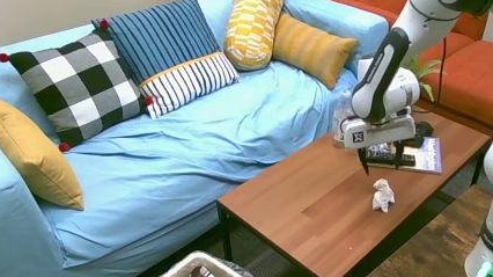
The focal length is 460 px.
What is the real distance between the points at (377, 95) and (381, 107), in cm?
3.7
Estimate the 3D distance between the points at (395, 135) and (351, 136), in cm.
12.4
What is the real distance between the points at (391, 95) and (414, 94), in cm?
7.2
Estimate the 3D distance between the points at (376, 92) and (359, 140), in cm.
25.3
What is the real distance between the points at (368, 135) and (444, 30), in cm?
39.9
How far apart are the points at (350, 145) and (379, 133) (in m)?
0.085
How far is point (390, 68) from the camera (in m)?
0.984
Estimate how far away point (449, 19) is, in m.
0.906
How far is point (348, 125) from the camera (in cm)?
124.6
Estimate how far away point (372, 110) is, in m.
1.064
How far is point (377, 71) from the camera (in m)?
1.012
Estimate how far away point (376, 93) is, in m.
1.036
